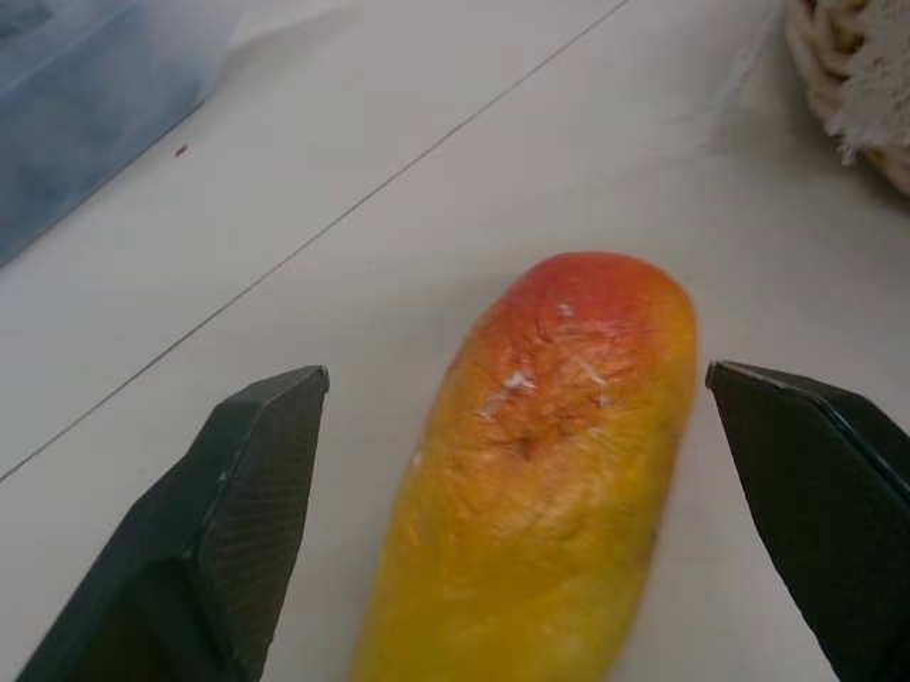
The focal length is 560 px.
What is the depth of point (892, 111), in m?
0.137
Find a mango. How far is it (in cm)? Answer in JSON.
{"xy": [548, 471], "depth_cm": 10.2}
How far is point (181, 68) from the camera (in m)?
0.264
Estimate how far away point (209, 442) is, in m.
0.067
